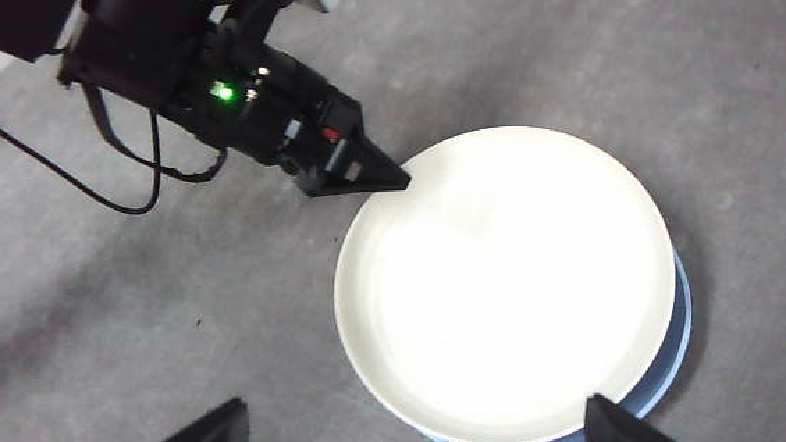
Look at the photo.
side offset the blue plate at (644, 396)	12.4 centimetres to the right
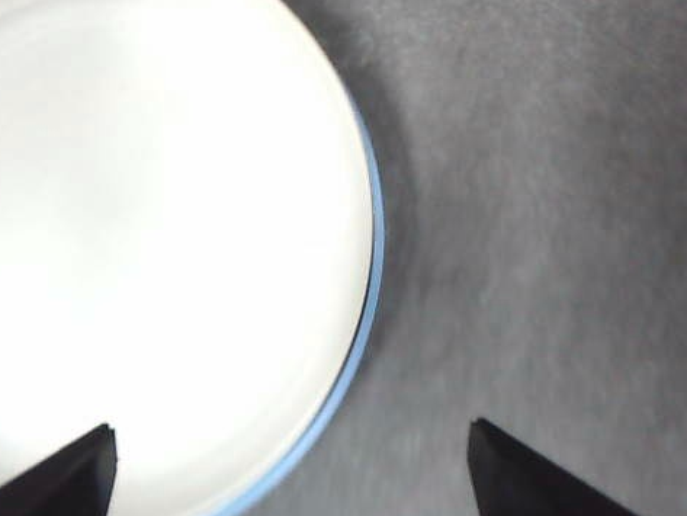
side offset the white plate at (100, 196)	7.3 centimetres to the left
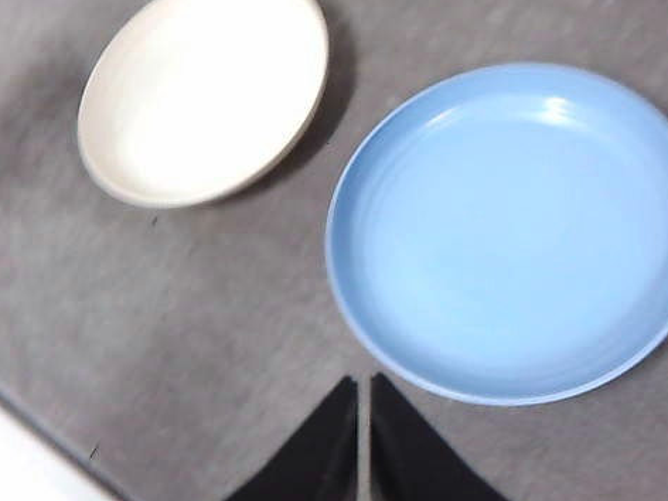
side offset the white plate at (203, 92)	11.9 centimetres to the left
